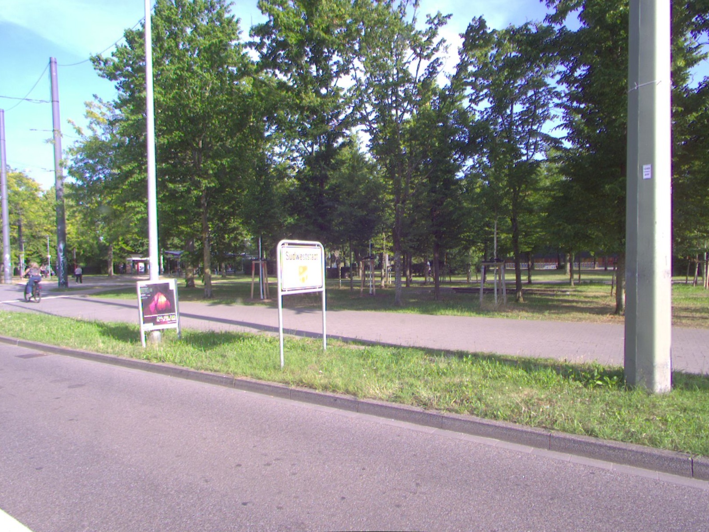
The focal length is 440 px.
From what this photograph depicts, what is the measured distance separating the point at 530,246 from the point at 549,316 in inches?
616

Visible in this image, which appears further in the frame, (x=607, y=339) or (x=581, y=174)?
(x=581, y=174)

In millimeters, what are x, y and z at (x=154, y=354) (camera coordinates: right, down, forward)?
(-3291, 1397, 7297)

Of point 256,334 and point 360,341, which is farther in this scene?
point 256,334

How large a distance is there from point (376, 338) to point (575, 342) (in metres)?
3.39

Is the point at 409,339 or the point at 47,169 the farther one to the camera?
the point at 47,169

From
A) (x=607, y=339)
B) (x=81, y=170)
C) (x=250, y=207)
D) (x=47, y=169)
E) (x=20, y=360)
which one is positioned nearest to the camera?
(x=607, y=339)

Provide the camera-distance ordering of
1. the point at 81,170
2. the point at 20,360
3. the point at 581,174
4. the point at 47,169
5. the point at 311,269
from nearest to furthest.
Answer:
1. the point at 311,269
2. the point at 20,360
3. the point at 581,174
4. the point at 81,170
5. the point at 47,169

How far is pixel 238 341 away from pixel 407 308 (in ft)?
18.2

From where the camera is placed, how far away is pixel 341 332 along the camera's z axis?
8879 millimetres

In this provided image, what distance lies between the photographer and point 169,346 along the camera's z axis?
8028mm

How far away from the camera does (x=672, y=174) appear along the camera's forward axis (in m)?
4.43

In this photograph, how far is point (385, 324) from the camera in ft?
31.2

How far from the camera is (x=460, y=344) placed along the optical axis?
7.24 meters

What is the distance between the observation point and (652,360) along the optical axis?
14.5 feet

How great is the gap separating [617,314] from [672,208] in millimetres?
6444

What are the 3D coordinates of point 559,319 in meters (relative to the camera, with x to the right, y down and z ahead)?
(4.61, 1.16, 9.59)

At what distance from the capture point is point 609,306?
40.6ft

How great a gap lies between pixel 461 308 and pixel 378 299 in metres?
4.90

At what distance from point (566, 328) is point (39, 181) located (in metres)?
51.3

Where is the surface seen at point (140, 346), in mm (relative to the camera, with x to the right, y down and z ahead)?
(-3949, 1435, 8197)

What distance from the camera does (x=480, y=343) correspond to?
285 inches

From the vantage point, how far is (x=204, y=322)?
10773mm
